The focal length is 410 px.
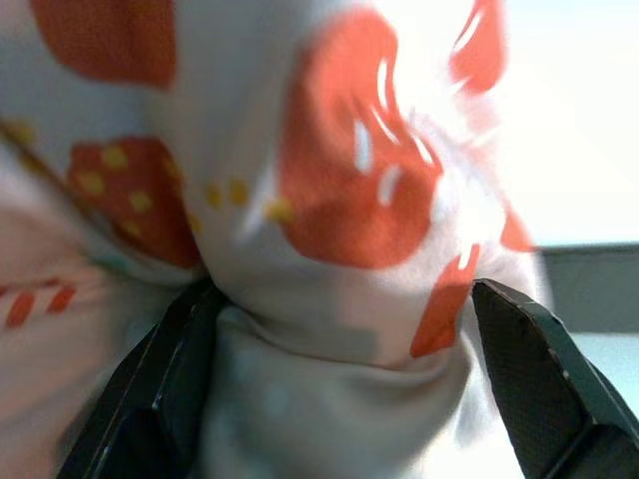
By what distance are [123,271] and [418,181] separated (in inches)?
2.65

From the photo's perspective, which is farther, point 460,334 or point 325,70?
point 460,334

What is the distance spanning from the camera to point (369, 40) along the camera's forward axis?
71 millimetres

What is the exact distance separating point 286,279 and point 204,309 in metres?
0.018

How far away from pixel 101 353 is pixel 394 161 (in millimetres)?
74

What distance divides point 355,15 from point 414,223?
0.039 m

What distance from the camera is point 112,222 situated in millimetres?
82

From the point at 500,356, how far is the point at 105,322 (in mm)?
88

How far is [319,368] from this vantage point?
0.274 ft

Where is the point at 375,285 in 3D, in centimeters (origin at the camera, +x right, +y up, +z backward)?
(1.1, -0.9, -7.9)

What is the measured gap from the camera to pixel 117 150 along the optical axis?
75 mm

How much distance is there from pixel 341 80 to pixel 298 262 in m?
0.034

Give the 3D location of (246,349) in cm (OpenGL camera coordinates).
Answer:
(-1.6, -2.3, -8.5)

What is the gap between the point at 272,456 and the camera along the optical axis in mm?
82

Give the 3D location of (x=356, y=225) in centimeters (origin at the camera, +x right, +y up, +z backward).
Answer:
(0.6, 0.2, -7.4)

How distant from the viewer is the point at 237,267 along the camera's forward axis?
0.082 metres

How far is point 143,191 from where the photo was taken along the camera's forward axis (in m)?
0.078

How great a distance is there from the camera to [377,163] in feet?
0.238

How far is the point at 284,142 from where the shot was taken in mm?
68
